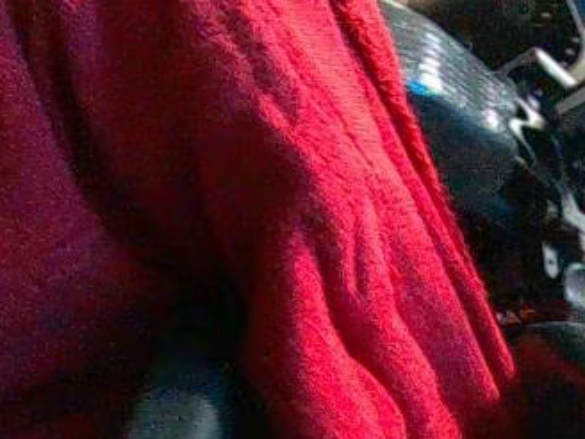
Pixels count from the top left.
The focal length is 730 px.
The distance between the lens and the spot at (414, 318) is 7.7 cm.
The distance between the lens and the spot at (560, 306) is 11.2 cm.
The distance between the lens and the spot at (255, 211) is 7.6 cm.
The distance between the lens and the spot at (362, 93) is 8.8 cm.
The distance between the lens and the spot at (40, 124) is 8.4 cm.
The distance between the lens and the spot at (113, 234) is 8.6 cm.
